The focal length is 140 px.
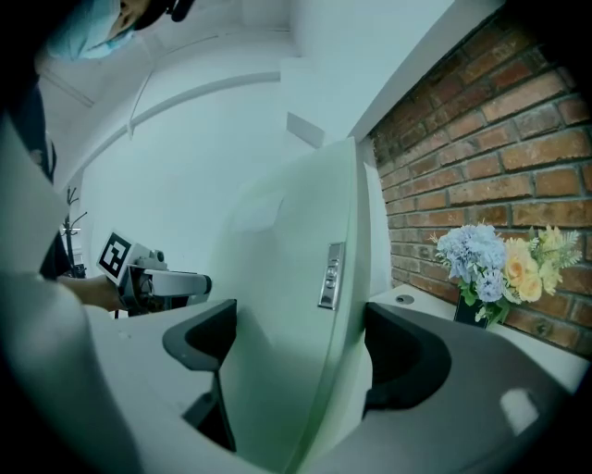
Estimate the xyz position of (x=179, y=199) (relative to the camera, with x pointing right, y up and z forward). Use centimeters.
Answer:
(-64.4, 18.8, 61.2)

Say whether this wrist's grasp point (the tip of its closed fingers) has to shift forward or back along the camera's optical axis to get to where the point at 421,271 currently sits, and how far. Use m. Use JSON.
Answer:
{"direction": "forward", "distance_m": 0.297}

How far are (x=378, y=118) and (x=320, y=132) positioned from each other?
277mm

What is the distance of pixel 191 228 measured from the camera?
0.621 metres

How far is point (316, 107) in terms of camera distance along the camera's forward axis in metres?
0.546

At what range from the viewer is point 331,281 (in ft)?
0.232

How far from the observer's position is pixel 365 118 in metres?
0.385

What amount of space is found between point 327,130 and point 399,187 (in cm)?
40.0

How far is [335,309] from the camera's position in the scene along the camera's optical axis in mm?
63

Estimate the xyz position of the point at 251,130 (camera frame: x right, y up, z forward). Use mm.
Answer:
(-264, 575, 647)

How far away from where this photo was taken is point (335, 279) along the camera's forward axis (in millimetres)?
70

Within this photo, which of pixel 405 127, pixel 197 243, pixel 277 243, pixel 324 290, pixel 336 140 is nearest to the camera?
pixel 324 290

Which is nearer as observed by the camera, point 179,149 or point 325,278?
point 325,278

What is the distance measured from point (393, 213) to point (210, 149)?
3.172 feet

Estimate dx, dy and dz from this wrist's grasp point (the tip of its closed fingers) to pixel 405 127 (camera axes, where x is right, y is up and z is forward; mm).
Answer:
(377, 425, 237)

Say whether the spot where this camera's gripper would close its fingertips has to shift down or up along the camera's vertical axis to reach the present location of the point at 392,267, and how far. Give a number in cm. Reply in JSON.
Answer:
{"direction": "down", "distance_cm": 9.7}

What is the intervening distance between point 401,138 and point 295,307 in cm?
61.8

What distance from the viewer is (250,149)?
0.649m

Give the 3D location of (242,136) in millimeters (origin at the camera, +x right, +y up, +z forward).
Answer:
(-306, 533, 643)

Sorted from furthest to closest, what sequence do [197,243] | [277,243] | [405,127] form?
1. [197,243]
2. [405,127]
3. [277,243]

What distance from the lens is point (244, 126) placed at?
0.642 m

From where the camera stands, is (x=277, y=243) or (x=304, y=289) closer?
(x=304, y=289)

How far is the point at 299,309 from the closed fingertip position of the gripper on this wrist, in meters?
0.035

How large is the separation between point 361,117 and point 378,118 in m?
0.077

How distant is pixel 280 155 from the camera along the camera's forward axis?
2.182ft

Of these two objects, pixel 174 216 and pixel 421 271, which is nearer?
pixel 421 271
